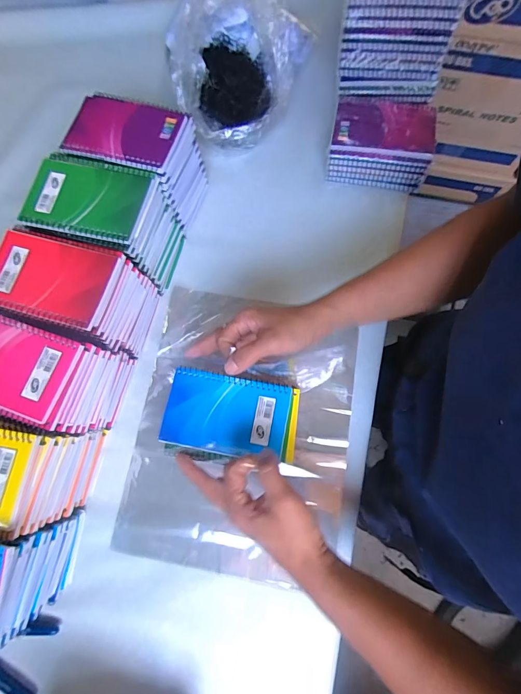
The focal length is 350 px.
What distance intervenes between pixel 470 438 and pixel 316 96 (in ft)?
1.796

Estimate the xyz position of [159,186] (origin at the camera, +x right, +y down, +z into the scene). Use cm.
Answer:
(-11.6, -18.4, 40.3)

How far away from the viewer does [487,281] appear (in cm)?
25.5

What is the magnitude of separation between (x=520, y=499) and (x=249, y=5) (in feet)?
1.939

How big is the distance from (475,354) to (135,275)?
332 mm

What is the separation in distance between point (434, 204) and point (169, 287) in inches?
31.29

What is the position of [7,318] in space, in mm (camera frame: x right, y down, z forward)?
(-253, -28, 352)

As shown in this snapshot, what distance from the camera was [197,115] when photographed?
1.577 ft

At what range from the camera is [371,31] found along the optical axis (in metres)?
0.428

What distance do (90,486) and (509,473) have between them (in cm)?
42.0

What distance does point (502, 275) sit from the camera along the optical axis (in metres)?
0.241

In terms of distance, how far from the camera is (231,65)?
1.680ft

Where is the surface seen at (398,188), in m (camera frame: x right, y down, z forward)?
(0.194, -0.223, 0.494)

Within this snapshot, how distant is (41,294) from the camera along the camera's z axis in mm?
355

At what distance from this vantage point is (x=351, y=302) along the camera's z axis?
34.4 cm

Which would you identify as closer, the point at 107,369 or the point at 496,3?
the point at 107,369

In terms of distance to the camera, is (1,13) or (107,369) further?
(1,13)

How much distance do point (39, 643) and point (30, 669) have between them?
0.079 feet

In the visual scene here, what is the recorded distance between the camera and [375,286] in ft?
1.115

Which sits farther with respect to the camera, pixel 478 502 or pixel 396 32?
pixel 396 32

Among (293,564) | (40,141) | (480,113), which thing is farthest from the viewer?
(480,113)

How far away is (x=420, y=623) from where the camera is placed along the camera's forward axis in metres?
0.273

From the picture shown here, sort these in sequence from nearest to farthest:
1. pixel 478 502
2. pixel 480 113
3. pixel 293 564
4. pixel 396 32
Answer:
pixel 478 502, pixel 293 564, pixel 396 32, pixel 480 113
